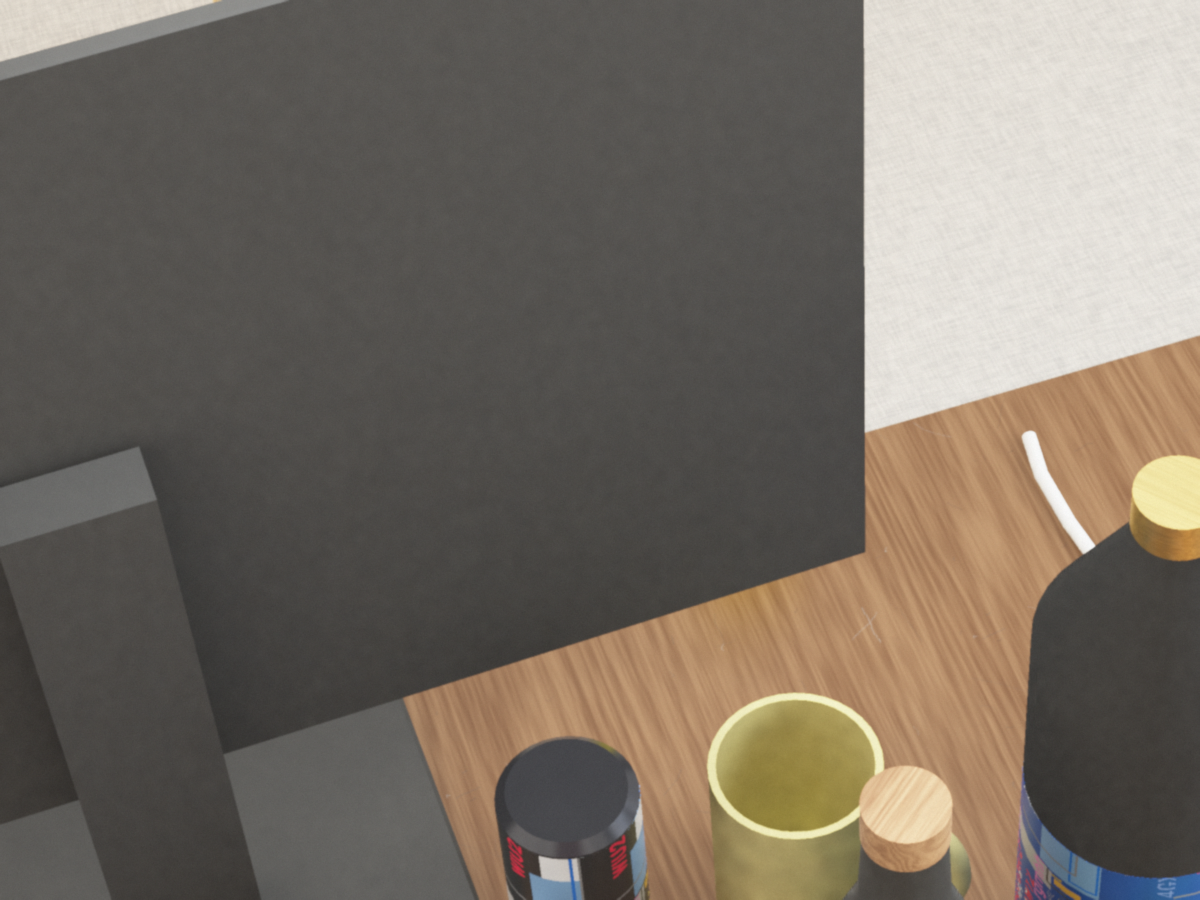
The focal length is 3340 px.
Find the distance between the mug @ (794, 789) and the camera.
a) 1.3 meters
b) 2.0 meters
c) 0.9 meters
a
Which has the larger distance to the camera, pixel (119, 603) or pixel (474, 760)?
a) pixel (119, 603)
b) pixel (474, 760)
b
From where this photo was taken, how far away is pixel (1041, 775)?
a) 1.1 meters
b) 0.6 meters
a
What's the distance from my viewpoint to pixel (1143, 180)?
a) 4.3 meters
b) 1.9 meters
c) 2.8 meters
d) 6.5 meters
c
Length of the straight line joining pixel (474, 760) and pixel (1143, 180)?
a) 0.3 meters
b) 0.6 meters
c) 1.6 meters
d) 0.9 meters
c
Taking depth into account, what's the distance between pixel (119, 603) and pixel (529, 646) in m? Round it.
0.2 meters.
